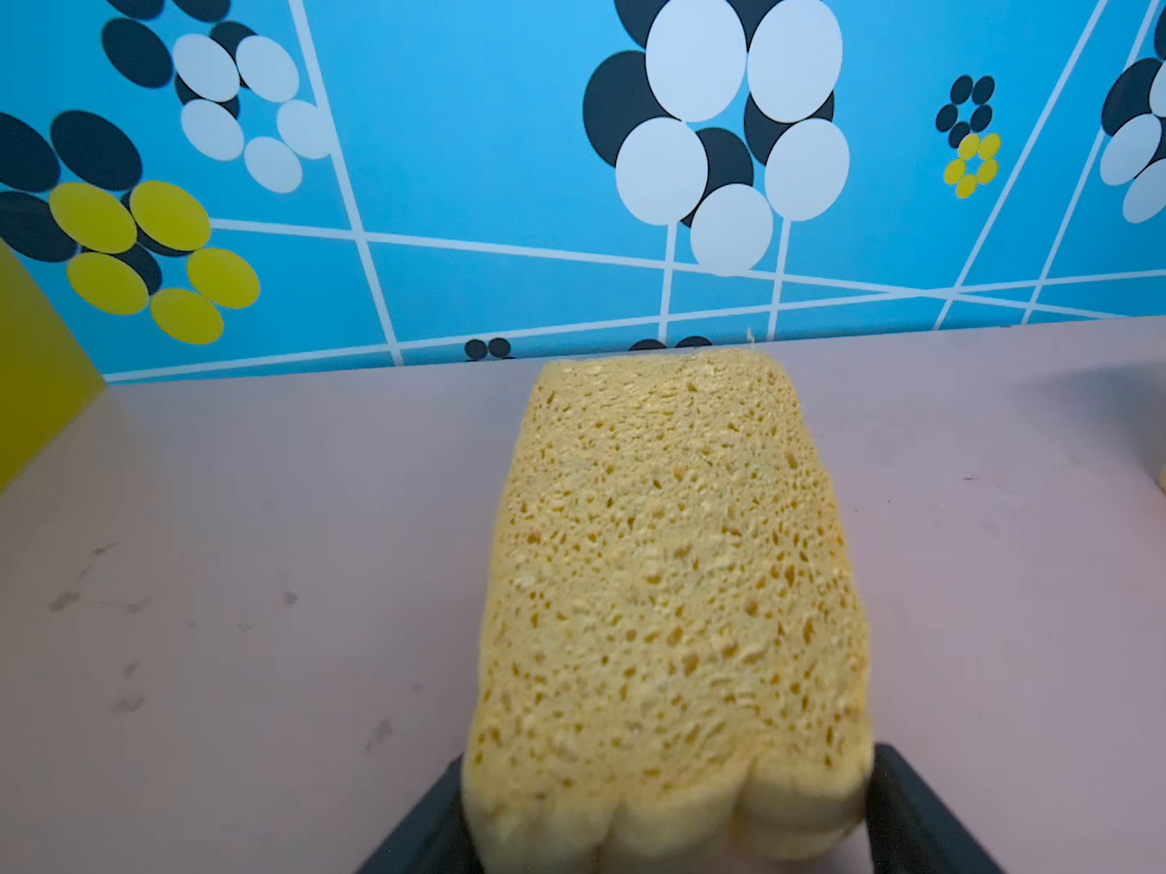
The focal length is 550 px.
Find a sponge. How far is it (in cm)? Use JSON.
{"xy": [670, 726], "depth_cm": 7.8}
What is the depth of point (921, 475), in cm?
18.4
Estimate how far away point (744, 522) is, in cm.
10.2
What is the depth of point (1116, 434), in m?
0.206
